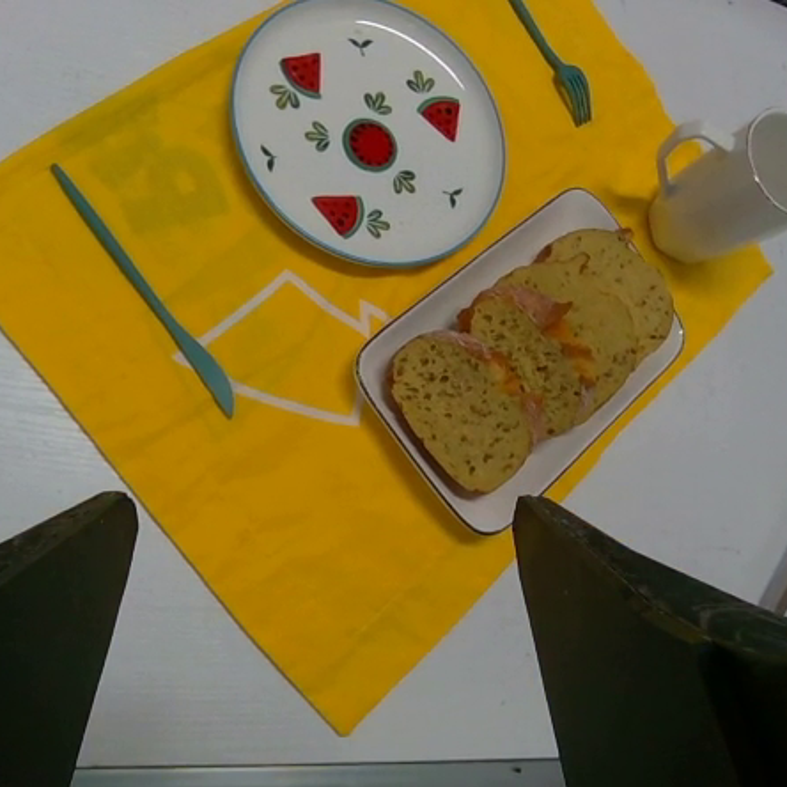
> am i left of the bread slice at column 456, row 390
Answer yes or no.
yes
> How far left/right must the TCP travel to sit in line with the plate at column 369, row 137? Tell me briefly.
0.019m to the right, more or less.
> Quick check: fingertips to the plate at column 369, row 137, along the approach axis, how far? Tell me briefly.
Close to 0.398m.
